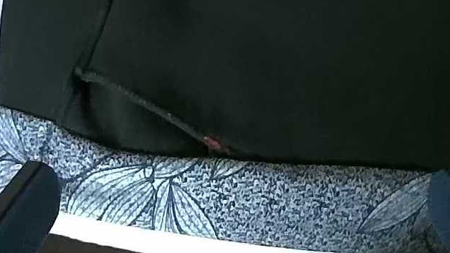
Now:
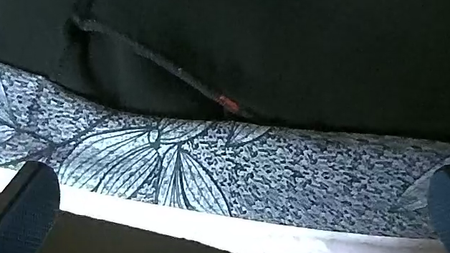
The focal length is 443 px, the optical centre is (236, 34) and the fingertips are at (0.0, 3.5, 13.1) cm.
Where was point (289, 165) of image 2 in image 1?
[265, 194]
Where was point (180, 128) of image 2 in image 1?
[171, 165]
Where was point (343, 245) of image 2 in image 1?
out of view
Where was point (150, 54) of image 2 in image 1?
[143, 101]
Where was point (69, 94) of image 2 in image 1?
[75, 136]
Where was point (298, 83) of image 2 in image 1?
[272, 123]
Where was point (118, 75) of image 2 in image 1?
[116, 120]
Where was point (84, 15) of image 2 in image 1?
[85, 68]
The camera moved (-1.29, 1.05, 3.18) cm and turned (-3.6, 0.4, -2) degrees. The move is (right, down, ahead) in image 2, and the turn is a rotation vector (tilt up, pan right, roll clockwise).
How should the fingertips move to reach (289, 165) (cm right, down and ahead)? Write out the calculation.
In image 1: (265, 194)
Lens distortion: small
Without the rotation = (265, 194) rotated by (3.6, -0.4, 2) degrees = (256, 164)
Disparity in x = 256 - 289 = -33 px
Pixels from centre = 256 - 236 = 20 px
Depth = (focal length * move right - pixels from centre * move ahead) / disparity = (443 * (-1.29) - 20 * 3.18) / (-33) = (-571.47 - 63.6) / (-33) = -635.07 / (-33) = 19.2 cm
Right of the camera: about 2.3 cm
Down from the camera: about 5.9 cm
From the fingertips = (right, down, depth) - fingertips = (2.3, 5.9, 19.2) - (0.0, 3.5, 13.1) = (2.3, 2.4, 6.1) cm
Would the fingertips close on that exact spot? no
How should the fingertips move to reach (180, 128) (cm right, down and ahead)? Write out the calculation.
In image 1: (171, 165)
Lens distortion: too large to triangulate
Estimated depth: about 19.6 cm
Right of the camera = (x - centre x) * depth / focal length = (180 - 236) * 19.6 / 443 = -2.5 cm
Down from the camera = (y - centre y) * depth / focal length = (128 - 34) * 19.6 / 443 = 4.2 cm
From the fingertips = (right, down, depth) - fingertips = (-2.5, 4.2, 19.6) - (0.0, 3.5, 13.1) = (-2.5, 0.7, 6.5) cm
Would the fingertips close on that exact spot? no
